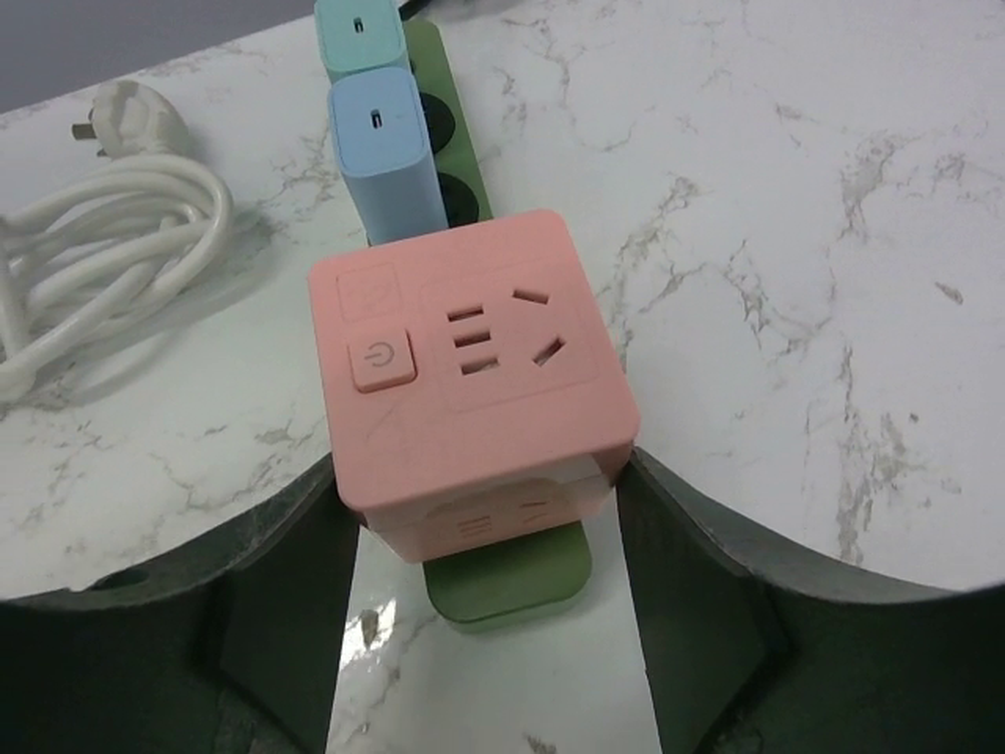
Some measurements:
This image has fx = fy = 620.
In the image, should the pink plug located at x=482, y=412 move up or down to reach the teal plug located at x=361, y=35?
up
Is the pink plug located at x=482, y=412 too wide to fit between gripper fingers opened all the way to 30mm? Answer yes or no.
yes
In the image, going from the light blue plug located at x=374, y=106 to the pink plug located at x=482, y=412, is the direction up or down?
down
